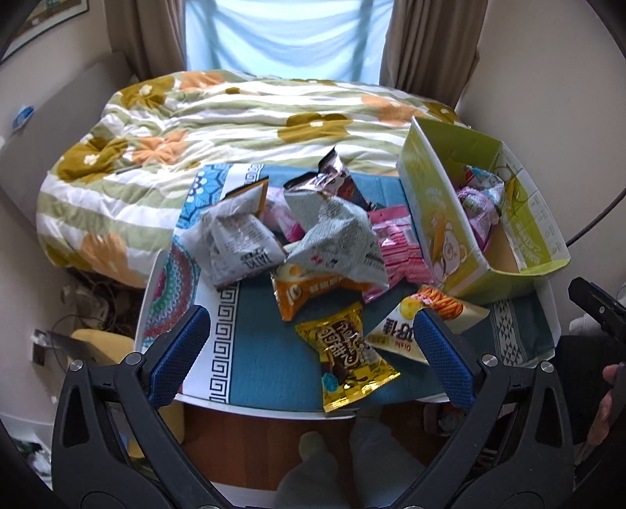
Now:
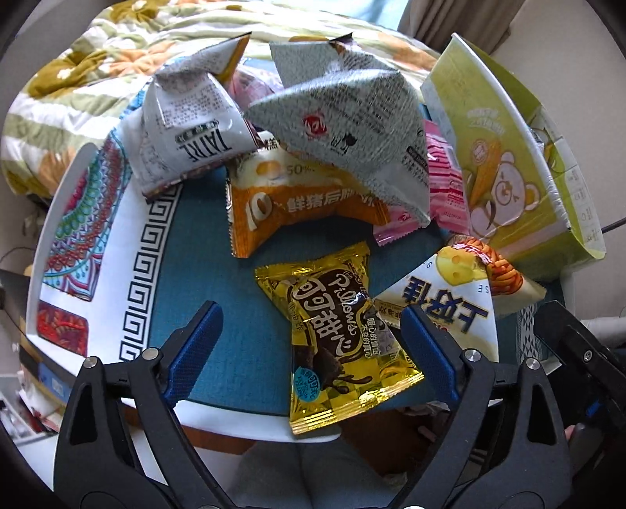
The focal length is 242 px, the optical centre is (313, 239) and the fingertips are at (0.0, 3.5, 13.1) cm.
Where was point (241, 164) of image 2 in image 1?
[279, 267]
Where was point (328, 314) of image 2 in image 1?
[337, 344]
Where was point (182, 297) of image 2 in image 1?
[251, 347]
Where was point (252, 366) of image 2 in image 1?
[298, 380]
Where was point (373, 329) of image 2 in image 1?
[363, 349]
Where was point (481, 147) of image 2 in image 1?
[434, 218]
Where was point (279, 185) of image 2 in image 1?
[304, 279]
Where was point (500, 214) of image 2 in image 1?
[448, 266]
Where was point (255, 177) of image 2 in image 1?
[289, 276]
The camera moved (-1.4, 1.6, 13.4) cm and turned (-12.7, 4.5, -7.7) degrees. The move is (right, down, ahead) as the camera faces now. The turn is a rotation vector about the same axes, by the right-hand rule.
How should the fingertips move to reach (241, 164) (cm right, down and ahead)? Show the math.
In image 1: (279, 267)
Lens distortion: too large to triangulate
Depth ≈ 15.4 cm
Right of the camera ≈ -4.9 cm
Down from the camera ≈ -5.1 cm
Offset = (right, down, depth) - fingertips = (-4.9, -5.1, 15.4) - (0.0, 3.5, 13.1) = (-4.9, -8.6, 2.3) cm
If I closed now, would that point be between the fingertips? no
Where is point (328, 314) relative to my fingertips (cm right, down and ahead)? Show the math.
In image 1: (337, 344)
Lens distortion: too large to triangulate
Depth ≈ 13.8 cm
Right of the camera = (x - centre x) · depth / focal length = (328 - 313) · 13.8 / 242 = 0.9 cm
Down from the camera = (y - centre y) · depth / focal length = (314 - 239) · 13.8 / 242 = 4.3 cm
Offset = (right, down, depth) - fingertips = (0.9, 4.3, 13.8) - (0.0, 3.5, 13.1) = (0.9, 0.8, 0.7) cm
If I closed now, would that point be between the fingertips? maybe
